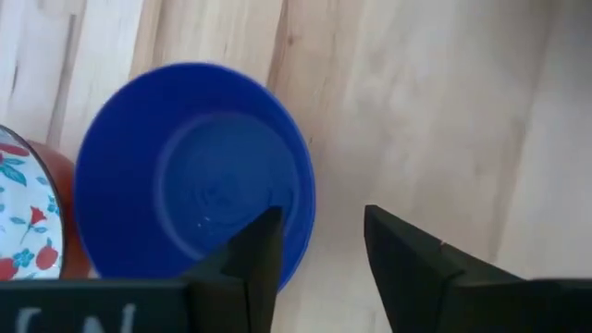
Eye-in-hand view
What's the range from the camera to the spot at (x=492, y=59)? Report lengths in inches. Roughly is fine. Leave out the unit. 6
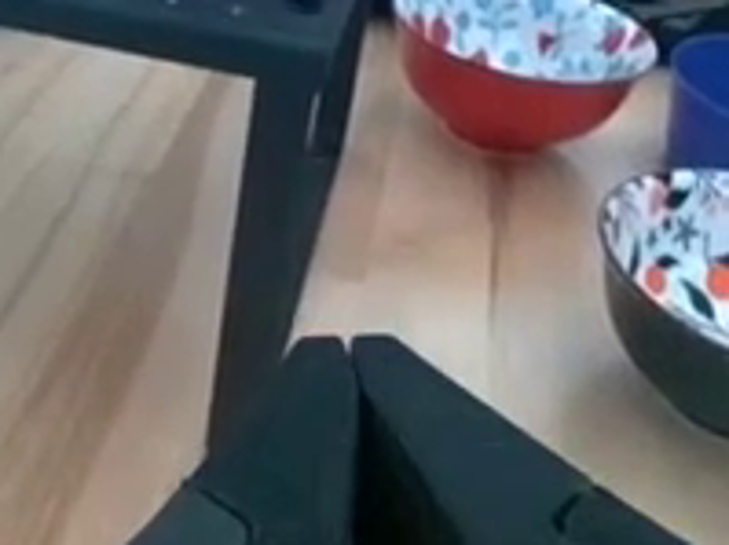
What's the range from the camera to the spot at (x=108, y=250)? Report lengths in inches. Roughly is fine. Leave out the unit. 17
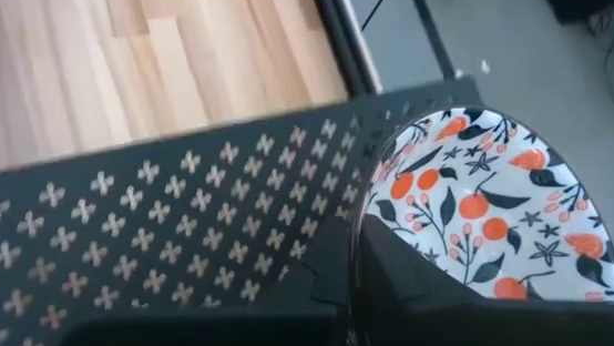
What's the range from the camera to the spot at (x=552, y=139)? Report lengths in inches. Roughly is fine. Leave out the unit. 67
